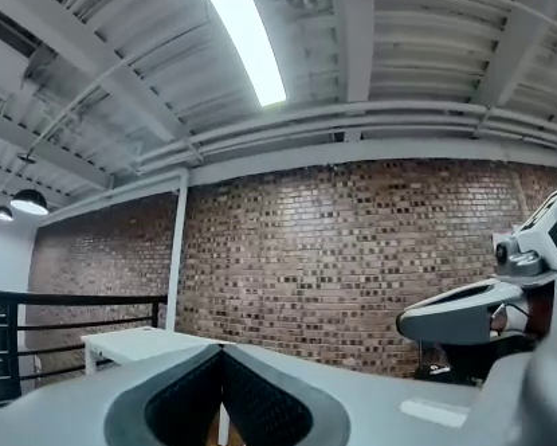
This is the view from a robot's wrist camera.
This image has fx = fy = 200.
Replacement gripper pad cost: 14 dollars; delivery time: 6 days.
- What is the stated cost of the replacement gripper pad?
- The stated cost of the replacement gripper pad is 14 dollars.
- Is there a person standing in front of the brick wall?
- No, there is no person standing in front of the brick wall.
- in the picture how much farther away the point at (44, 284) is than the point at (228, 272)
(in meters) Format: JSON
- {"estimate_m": 0.51}
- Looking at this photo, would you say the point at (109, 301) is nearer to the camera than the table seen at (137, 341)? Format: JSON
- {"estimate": false}
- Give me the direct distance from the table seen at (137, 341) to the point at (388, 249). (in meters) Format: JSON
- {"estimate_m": 2.11}
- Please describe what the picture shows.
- The picture shows a room with a brick wall, a white beamed ceiling with pipes and lights, a dark railing on the left, white table surfaces, a white and grey robotic arm on the right, and dark gripper fingers in the foreground.
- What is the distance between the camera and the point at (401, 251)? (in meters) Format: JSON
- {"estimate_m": 1.81}
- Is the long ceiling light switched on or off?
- The long ceiling light is switched on.
